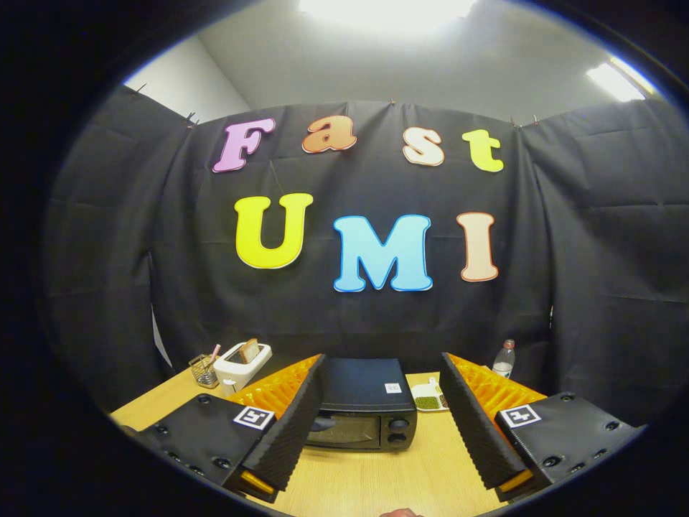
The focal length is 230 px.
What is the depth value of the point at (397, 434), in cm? around 31 centimeters
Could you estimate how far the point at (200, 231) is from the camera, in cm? around 89 centimeters
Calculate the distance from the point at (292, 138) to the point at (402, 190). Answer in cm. around 58 centimeters
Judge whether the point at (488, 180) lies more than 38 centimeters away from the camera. yes
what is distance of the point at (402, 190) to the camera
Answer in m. around 0.87 meters
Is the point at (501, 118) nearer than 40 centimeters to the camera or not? no
